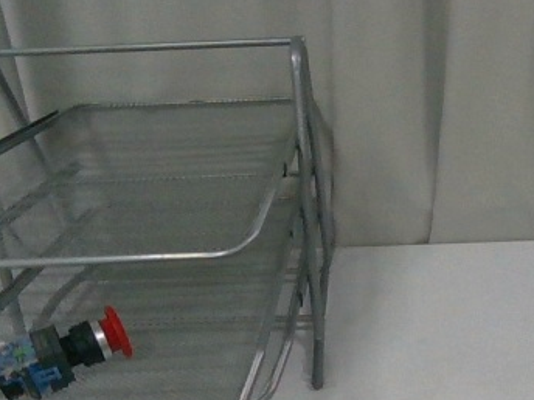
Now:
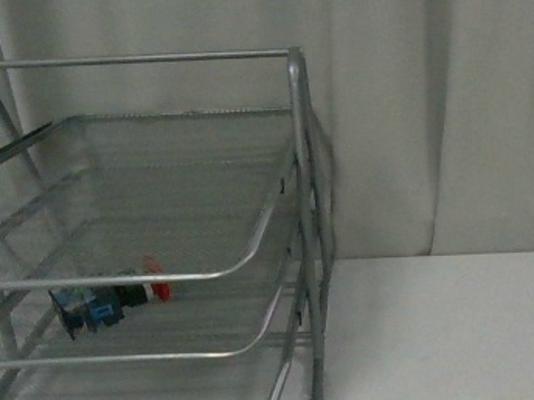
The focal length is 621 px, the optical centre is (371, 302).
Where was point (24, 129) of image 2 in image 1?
[31, 117]
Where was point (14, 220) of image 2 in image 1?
[23, 204]
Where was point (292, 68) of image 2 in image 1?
[294, 57]
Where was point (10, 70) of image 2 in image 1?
[18, 58]
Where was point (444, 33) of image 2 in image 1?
[443, 24]
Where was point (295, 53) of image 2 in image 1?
[297, 42]
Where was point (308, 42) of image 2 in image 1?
[309, 33]
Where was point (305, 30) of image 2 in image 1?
[306, 20]
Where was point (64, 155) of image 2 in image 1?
[70, 143]
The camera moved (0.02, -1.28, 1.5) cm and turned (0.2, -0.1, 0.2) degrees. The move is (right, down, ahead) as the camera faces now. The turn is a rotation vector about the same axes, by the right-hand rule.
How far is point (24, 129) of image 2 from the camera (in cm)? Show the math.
In image 1: (31, 117)
Lens distortion: small
Without the rotation = (31, 117) rotated by (-0.2, 0.1, -0.2) degrees = (32, 121)
Disparity in x = 32 - 24 = 8 px, too small to triangulate
Depth by eye ~ 65.1 cm
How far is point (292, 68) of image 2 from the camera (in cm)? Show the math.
In image 1: (294, 57)
Lens distortion: small
Without the rotation = (294, 57) rotated by (-0.2, 0.1, -0.2) degrees = (294, 60)
Disparity in y = 60 - 68 = -8 px, too small to triangulate
Depth by eye ~ 50.2 cm
